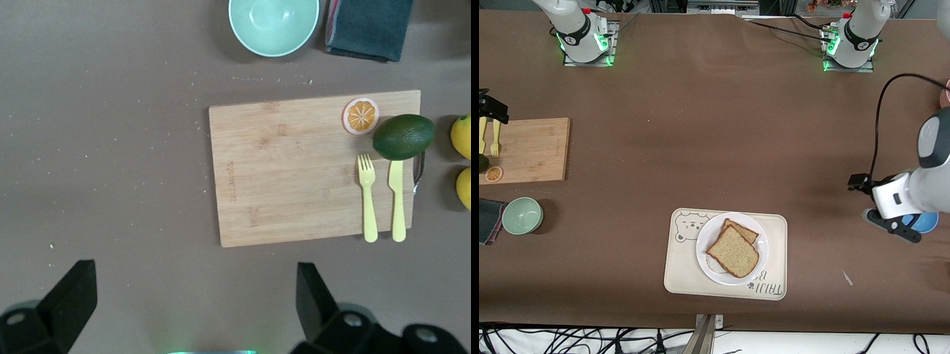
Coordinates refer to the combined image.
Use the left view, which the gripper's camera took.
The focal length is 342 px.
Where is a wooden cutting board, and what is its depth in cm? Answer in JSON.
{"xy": [290, 171], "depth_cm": 54.4}
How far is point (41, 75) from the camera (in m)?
0.503
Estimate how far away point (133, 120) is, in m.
0.526
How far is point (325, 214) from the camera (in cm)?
56.7
